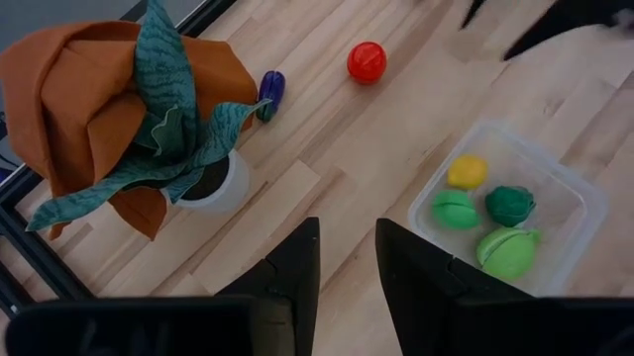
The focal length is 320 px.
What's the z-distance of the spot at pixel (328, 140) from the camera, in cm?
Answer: About 44.8 centimetres
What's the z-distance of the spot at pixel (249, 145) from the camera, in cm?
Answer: About 44.8 centimetres
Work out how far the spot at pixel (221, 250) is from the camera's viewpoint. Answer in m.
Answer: About 0.415 metres
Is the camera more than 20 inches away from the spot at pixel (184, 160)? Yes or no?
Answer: No
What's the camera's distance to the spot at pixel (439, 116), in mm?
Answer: About 452 millimetres
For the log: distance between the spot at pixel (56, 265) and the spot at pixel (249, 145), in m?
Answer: About 0.287 metres
